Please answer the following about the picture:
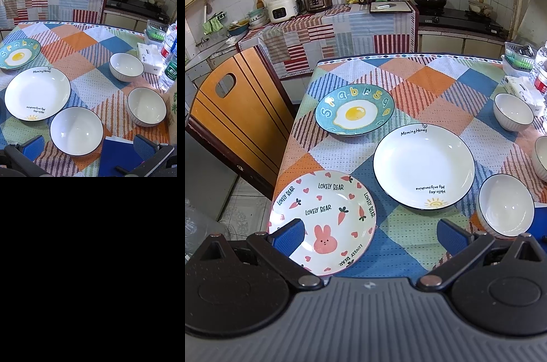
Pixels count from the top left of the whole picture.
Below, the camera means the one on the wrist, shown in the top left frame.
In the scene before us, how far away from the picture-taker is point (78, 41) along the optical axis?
621 mm

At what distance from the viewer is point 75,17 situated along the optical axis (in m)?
1.39

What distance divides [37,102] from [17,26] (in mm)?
573

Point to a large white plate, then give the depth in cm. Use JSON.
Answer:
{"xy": [37, 93], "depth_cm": 42.2}

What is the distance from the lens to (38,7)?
1.30 meters

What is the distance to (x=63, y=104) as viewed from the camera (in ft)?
1.24

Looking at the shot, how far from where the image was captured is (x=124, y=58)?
0.50 metres

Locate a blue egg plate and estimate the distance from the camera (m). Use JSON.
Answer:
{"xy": [17, 56], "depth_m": 0.525}

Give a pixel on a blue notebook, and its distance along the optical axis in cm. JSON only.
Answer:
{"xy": [117, 155], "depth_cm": 32.1}

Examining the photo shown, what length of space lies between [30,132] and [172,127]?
383 millimetres

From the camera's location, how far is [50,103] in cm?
40.3

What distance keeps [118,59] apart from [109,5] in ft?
3.64

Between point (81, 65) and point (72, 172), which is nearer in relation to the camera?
point (72, 172)

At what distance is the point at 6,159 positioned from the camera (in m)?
0.07

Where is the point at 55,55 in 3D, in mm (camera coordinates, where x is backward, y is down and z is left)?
(-550, -130, 129)

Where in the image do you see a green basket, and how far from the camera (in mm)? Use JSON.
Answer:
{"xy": [156, 34], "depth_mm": 582}

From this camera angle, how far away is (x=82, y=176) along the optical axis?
0.29 metres

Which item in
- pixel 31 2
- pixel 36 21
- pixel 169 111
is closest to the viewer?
pixel 169 111

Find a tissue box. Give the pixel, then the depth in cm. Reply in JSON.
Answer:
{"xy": [150, 58], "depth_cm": 50.8}

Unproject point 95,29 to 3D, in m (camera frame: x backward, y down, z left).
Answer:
(-0.708, -0.304, -0.036)

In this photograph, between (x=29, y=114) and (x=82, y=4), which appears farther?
(x=82, y=4)

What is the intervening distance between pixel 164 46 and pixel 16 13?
1.55 metres
